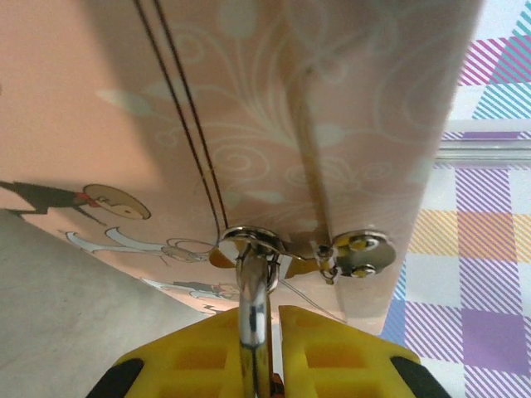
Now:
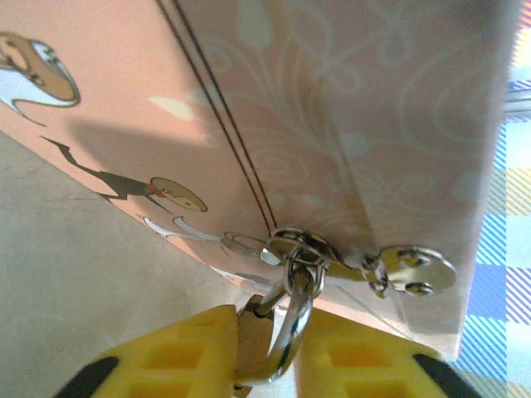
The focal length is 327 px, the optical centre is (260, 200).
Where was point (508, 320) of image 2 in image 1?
hidden
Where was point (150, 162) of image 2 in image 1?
moved
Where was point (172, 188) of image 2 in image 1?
moved
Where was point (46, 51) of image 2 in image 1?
out of view
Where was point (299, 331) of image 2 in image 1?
moved
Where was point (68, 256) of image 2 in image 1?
out of view
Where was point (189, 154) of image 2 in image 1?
moved
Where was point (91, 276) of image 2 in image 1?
out of view
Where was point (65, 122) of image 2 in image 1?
out of view
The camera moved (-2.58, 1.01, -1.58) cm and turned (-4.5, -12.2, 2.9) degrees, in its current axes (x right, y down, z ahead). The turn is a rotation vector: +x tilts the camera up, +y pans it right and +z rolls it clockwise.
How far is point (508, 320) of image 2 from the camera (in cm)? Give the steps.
In image 1: hidden, so can't triangulate
Estimated depth ≈ 51.7 cm
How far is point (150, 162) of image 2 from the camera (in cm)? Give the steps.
In image 1: it moved, so can't triangulate
Estimated depth ≈ 7.2 cm
